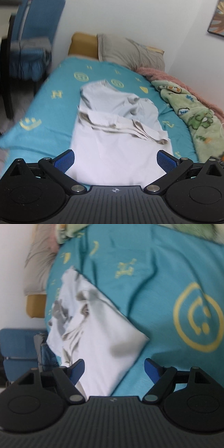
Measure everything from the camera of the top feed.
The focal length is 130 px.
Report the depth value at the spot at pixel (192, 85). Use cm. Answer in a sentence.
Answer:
Looking through the camera, the spot at pixel (192, 85) is about 102.1 cm away.
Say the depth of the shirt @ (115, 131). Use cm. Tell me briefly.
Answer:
From the lens, the shirt @ (115, 131) is about 35.5 cm away.
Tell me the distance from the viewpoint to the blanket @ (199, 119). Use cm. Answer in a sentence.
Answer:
As far as I can tell, the blanket @ (199, 119) is 58.5 cm from the camera.
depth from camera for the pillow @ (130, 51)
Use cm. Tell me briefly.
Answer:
The pillow @ (130, 51) is at a depth of 102.4 cm.
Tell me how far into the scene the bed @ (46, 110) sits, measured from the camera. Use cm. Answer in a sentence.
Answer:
The camera sees the bed @ (46, 110) at a depth of 36.4 cm.
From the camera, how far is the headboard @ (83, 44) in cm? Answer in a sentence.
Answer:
The z-distance from the camera to the headboard @ (83, 44) is 99.2 cm.
